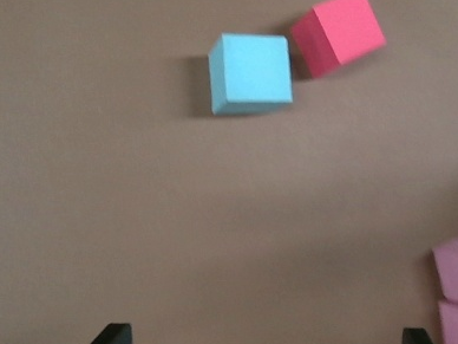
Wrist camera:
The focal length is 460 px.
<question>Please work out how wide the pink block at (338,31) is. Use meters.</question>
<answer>~0.081 m</answer>
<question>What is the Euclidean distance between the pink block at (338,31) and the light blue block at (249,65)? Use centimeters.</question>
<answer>~9.9 cm</answer>
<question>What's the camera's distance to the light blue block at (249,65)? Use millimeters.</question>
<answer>~405 mm</answer>
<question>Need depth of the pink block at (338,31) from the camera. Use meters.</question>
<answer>~0.441 m</answer>
